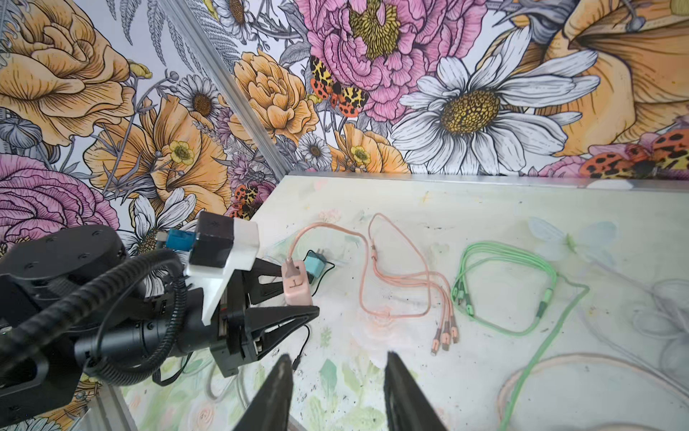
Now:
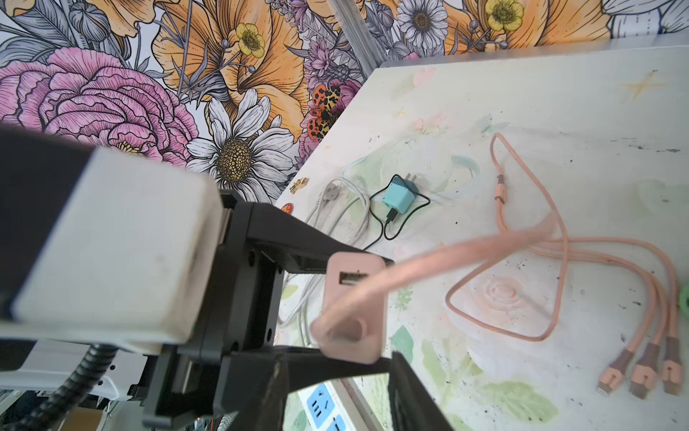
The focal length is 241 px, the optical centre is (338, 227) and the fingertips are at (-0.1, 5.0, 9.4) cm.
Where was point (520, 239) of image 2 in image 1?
[386, 280]
